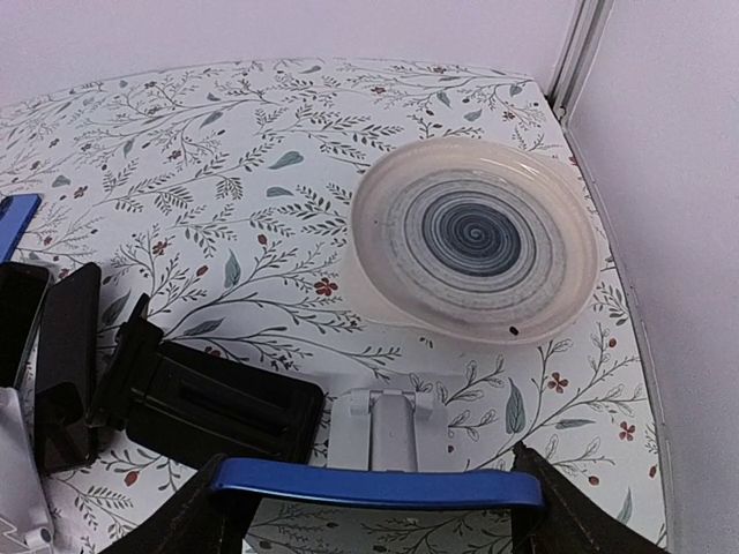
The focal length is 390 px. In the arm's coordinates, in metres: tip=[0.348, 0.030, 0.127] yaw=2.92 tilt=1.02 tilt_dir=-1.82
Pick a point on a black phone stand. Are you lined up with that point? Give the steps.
Black phone stand: at (191, 404)
Where the gripper would land, going straight down: (376, 475)
Gap right in the image ≈ -0.083 m
Gap up in the image ≈ 0.033 m
Image right, in the arm's axes = (cos(yaw), sin(yaw)) = (cos(2.92), sin(2.92)) = (-0.976, 0.220)
Image up, in the arm's axes = (-sin(yaw), cos(yaw)) = (-0.220, -0.976)
Move = gap right · image right + gap up · image up = -0.083 · (-0.976, 0.220) + 0.033 · (-0.220, -0.976) = (0.074, -0.050) m
Goal = tip + move = (0.348, 0.030) + (0.074, -0.050) = (0.422, -0.020) m
Length of the move = √(0.074² + (-0.050)²) = 0.089 m
Lined up (within 0.02 m)? 0.089 ≥ 0.02, so no
